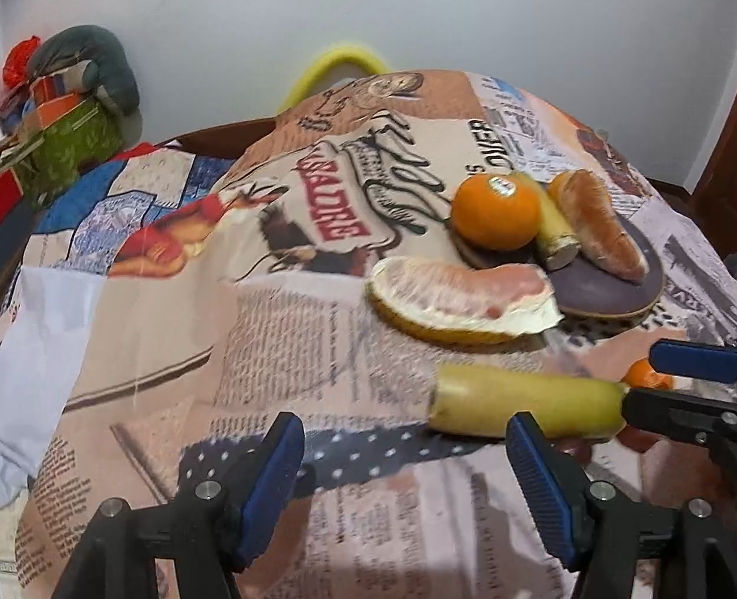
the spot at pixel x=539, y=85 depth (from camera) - 50 in
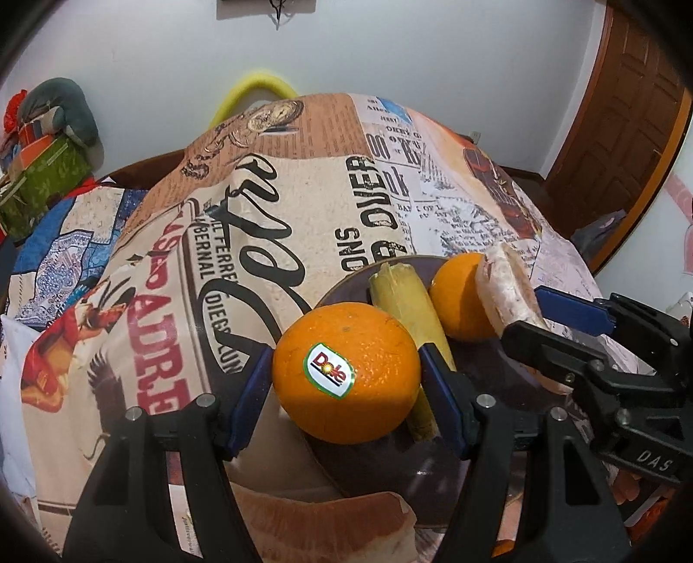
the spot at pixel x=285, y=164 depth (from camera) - 12 in
